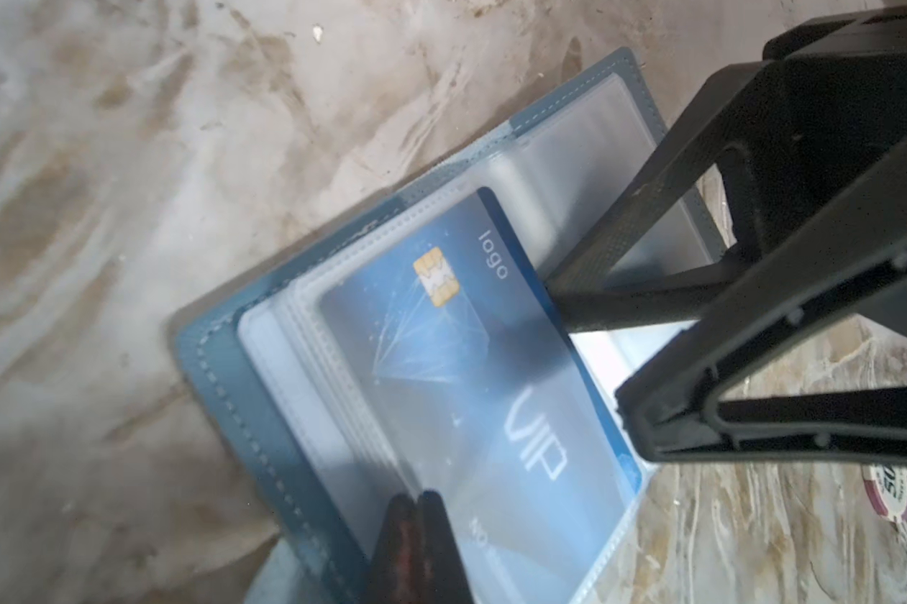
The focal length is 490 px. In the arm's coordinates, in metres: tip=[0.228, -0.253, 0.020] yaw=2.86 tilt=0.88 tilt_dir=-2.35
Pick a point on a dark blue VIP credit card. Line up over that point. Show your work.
Dark blue VIP credit card: at (477, 387)
Where the gripper would land: (381, 518)
Offset right in the image ~ 0.017 m
Offset up in the image ~ 0.026 m
Image right, in the arm's axes = (cos(yaw), sin(yaw)) = (cos(2.86), sin(2.86)) = (-0.961, 0.278)
Image up, in the arm's axes = (-sin(yaw), cos(yaw)) = (-0.278, -0.961)
Move = offset right * image right + offset up * image up = 0.017 * (-0.961, 0.278) + 0.026 * (-0.278, -0.961) = (-0.024, -0.020) m
Target = tip + move = (0.228, -0.253) + (-0.024, -0.020) = (0.204, -0.273) m
Length of the move = sqrt((-0.024)**2 + (-0.020)**2) = 0.031 m
Lined up already (within 0.02 m)? 0.031 >= 0.02, so no
